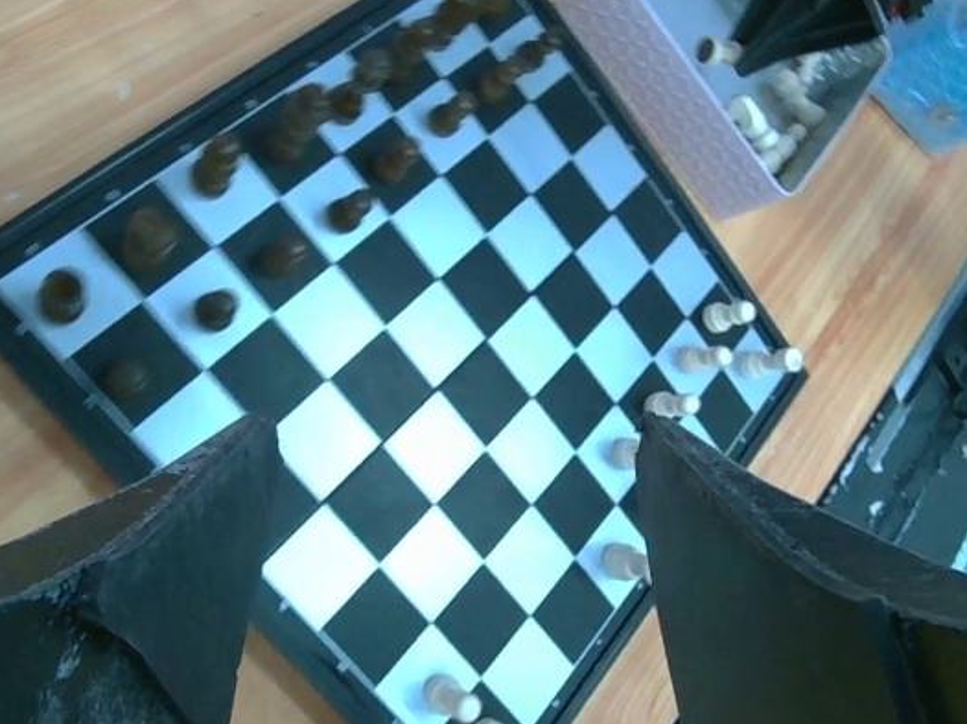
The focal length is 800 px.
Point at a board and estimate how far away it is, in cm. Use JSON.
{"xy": [435, 332], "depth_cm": 36.3}
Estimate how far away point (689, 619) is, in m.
0.114
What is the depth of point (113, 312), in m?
0.300
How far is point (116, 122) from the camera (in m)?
0.330
